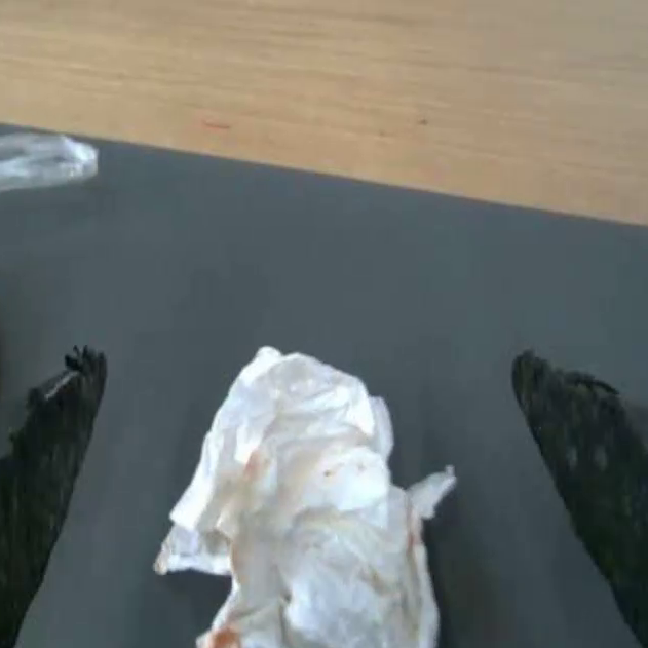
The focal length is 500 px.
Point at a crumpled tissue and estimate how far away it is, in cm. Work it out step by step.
Position in the image: (311, 523)
Edges: (172, 511), (423, 540)
Size in pixels = sqrt((423 - 172)^2 + (540 - 511)^2) = 253 px
Physical size: about 5.9 cm
Depth = focal length * physical size / size in pixels = 500 * 5.9 / 253 = 11.7 cm
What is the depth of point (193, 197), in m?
0.21
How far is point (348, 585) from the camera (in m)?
0.11
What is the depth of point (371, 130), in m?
0.24
